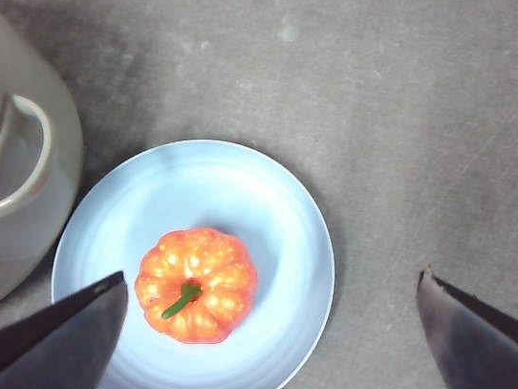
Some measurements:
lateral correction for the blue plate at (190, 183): left
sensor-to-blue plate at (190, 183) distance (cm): 34.6
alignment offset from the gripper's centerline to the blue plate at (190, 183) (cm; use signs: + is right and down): (-6.6, 4.1)
